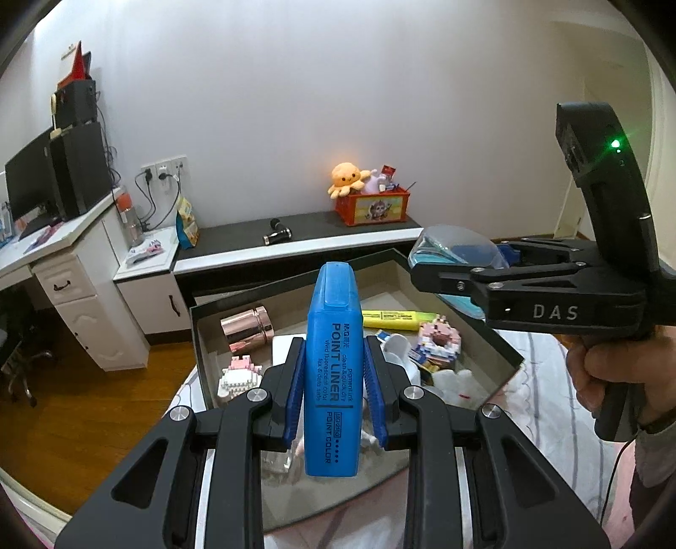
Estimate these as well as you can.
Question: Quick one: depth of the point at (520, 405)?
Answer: Approx. 21 cm.

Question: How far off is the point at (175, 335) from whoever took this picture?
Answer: Approx. 107 cm.

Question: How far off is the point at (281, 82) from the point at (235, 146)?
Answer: Approx. 37 cm.

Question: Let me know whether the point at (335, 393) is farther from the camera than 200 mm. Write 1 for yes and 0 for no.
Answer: 0

